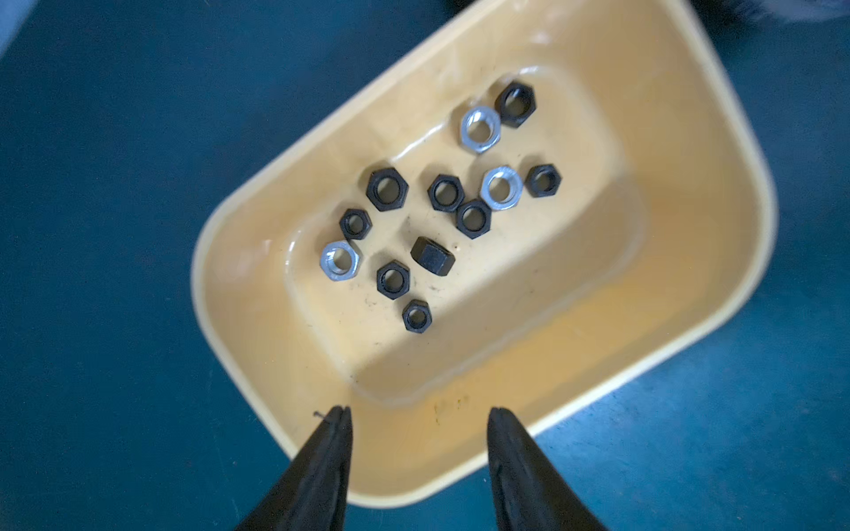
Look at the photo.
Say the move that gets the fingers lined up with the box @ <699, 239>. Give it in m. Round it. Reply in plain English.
It needs 0.14 metres to the right and 0.03 metres up.
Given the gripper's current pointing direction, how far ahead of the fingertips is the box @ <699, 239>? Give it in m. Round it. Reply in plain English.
Estimated 0.08 metres.
